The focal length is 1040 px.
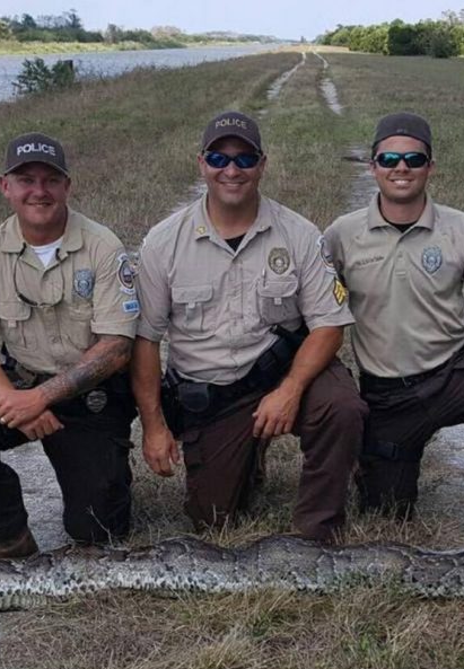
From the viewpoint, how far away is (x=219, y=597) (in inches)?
176

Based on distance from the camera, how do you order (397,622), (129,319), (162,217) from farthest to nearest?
1. (162,217)
2. (129,319)
3. (397,622)

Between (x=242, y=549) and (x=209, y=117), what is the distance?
23.1 metres

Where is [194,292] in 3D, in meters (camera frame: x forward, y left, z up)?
(5.10, 0.18, 0.20)

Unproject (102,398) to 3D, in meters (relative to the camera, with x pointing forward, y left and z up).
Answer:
(5.16, 0.64, -0.32)

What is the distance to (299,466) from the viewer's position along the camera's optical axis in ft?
20.1

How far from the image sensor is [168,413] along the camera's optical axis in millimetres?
5373

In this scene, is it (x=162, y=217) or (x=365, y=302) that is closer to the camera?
(x=365, y=302)

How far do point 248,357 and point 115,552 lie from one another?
117cm

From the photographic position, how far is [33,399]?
476cm

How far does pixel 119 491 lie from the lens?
5.24 meters

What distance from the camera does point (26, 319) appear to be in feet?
16.6

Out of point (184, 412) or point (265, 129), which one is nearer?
point (184, 412)

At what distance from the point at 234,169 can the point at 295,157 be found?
1359 centimetres

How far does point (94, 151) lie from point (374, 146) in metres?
15.7

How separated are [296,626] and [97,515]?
55.3 inches

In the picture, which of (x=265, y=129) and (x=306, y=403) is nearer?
(x=306, y=403)

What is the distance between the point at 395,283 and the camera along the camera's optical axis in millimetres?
5241

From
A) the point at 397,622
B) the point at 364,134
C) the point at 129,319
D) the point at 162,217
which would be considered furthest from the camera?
the point at 364,134

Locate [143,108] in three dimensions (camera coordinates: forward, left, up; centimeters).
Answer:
(2891, 243, 625)

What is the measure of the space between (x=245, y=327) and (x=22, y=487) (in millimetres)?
1877

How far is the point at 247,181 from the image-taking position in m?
4.99

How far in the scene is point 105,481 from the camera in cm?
518
